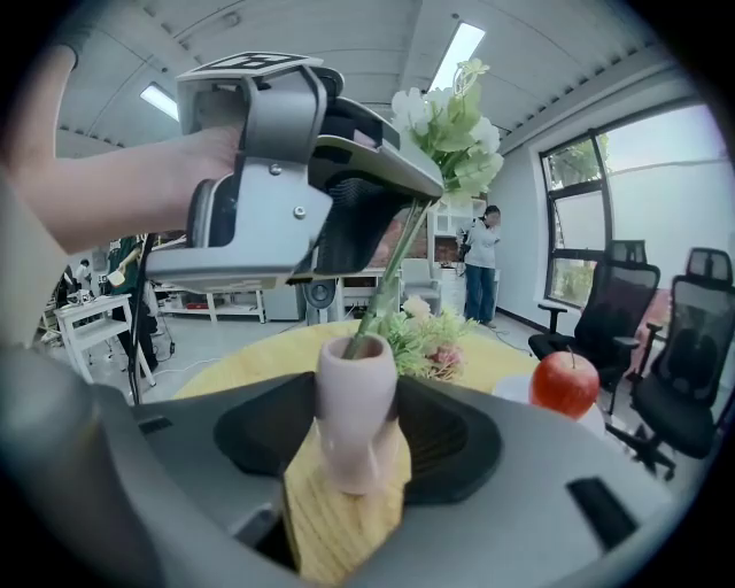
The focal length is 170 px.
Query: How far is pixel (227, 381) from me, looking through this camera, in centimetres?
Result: About 23.8 centimetres.
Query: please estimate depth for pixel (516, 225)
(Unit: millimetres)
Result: About 1982 millimetres.
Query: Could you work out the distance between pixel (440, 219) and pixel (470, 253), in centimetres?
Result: About 74.7 centimetres.
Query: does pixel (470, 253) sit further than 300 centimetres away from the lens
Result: No.
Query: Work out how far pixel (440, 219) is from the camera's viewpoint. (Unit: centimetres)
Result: About 238.7 centimetres.
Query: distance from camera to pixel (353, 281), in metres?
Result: About 2.742 metres.
